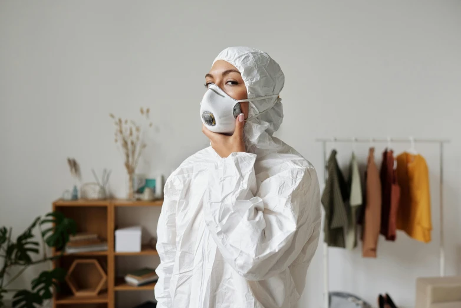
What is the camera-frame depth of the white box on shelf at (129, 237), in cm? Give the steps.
Edge pixels: (114, 238), (141, 238)
True size parallel to the image plane ≈ 20.3 cm
Size in the image = 141 − 114 = 27 px
Focal length ≈ 400 px
Distance = focal length × true size / size in the image = 400 × 20.3 / 27 = 300.7 cm
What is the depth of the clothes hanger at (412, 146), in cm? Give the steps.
Edge pixels: (412, 136), (412, 154)
True size parallel to the image plane ≈ 14.4 cm
Size in the image = 154 − 136 = 18 px
Distance = focal length × true size / size in the image = 400 × 14.4 / 18 = 320.0 cm
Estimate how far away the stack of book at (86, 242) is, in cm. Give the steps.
Edge pixels: (65, 246), (107, 243)
True size parallel to the image plane ≈ 30.9 cm
Size in the image = √((107 − 65)² + (246 − 243)²) = 42 px
Distance = focal length × true size / size in the image = 400 × 30.9 / 42 = 294.3 cm
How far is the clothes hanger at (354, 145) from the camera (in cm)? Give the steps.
Edge pixels: (354, 137), (353, 153)
True size parallel to the image plane ≈ 13.8 cm
Size in the image = √((354 − 353)² + (153 − 137)²) = 16 px
Distance = focal length × true size / size in the image = 400 × 13.8 / 16 = 345.0 cm
